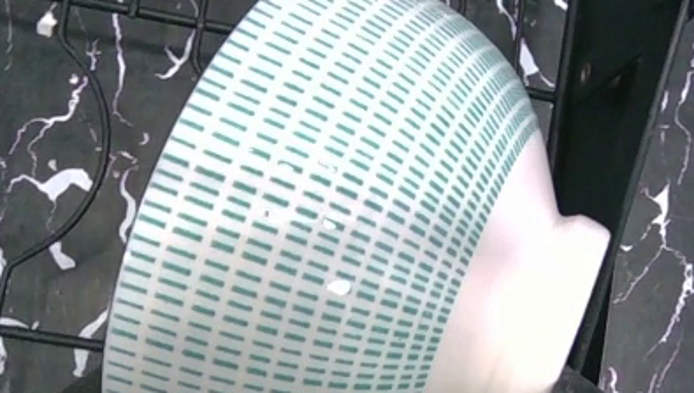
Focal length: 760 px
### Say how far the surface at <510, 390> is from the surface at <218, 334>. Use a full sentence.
The surface at <218, 334> lies at a distance from the surface at <510, 390> of about 47 millimetres.

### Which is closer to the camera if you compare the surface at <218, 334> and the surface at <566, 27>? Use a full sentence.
Checking the surface at <218, 334> against the surface at <566, 27>, the one with less depth is the surface at <218, 334>.

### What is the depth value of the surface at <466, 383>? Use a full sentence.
The surface at <466, 383> has a depth from the camera of 114 millimetres.

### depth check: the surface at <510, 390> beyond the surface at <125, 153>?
No.

